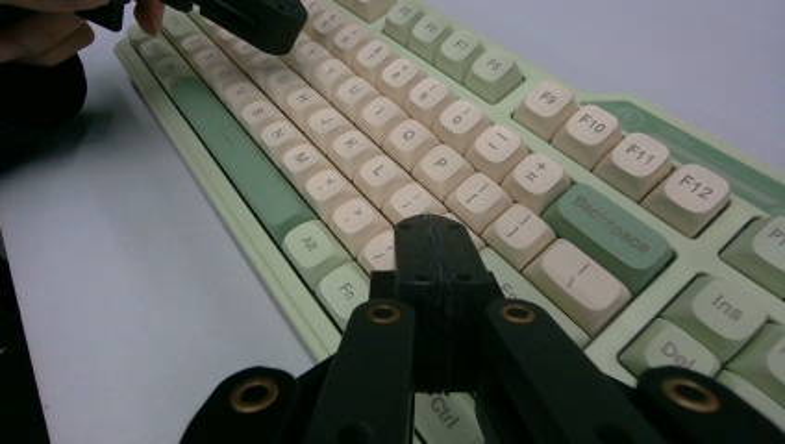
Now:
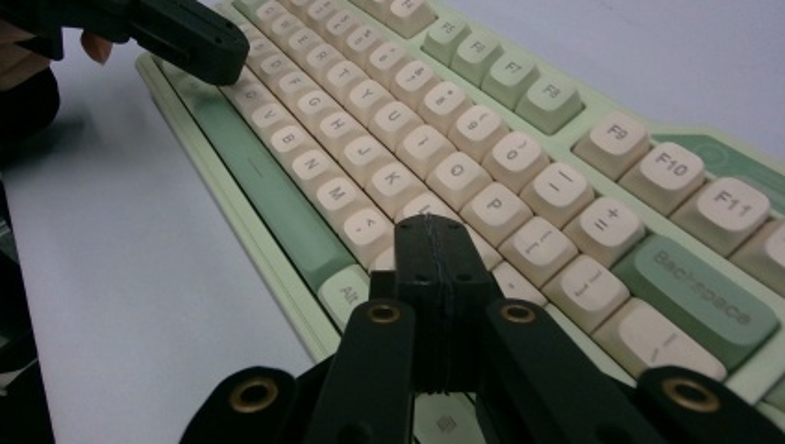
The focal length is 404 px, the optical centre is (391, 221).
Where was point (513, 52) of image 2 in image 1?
[461, 31]
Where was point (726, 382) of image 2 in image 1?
[631, 303]
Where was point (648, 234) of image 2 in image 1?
[573, 183]
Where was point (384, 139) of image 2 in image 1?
[345, 111]
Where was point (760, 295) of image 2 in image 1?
[661, 231]
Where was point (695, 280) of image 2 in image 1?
[606, 218]
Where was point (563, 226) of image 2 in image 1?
[501, 180]
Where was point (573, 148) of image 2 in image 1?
[512, 115]
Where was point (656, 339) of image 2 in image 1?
[573, 269]
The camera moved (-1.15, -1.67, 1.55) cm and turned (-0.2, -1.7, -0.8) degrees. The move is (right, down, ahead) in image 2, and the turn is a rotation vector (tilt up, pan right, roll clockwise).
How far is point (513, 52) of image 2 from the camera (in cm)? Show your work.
In image 1: (461, 31)
Lens distortion: small
Without the rotation = (461, 31) rotated by (0.2, 1.7, 0.8) degrees = (476, 29)
Disparity in x = 476 − 513 = -37 px
Pixels from centre = 476 − 391 = 85 px
Depth = (focal length × move right − pixels from centre × move ahead) ÷ disparity = (404 × (-1.15) − 85 × 1.55) ÷ (-37) = (-464.6 − 131.75) ÷ (-37) = -596.35 ÷ (-37) = 16.1 cm
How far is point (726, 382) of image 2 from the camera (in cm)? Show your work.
In image 1: (631, 303)
Lens distortion: small
Without the rotation = (631, 303) rotated by (0.2, 1.7, 0.8) degrees = (646, 307)
Disparity in x = 646 − 726 = -80 px
Pixels from centre = 646 − 391 = 255 px
Depth = (focal length × move right − pixels from centre × move ahead) ÷ disparity = (404 × (-1.15) − 255 × 1.55) ÷ (-80) = (-464.6 − 395.25) ÷ (-80) = -859.85 ÷ (-80) = 10.7 cm
